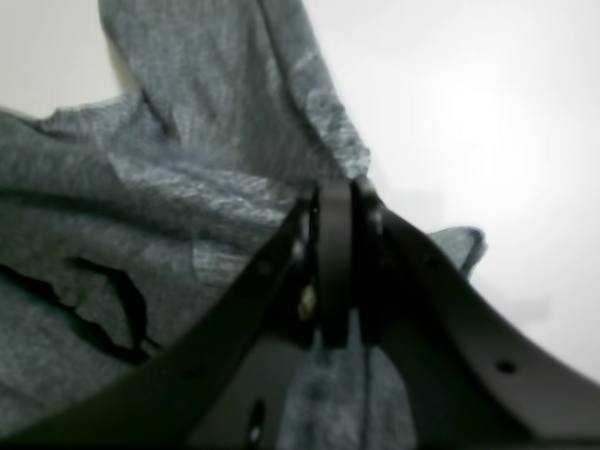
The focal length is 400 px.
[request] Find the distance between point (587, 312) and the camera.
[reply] about 24.7 cm
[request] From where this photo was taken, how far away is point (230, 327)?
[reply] about 6.9 cm
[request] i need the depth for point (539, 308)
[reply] about 24.6 cm
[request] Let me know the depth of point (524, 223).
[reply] about 25.3 cm
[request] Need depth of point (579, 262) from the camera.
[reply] about 25.1 cm
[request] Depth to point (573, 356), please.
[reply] about 24.2 cm
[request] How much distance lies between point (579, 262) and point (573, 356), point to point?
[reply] about 6.2 cm
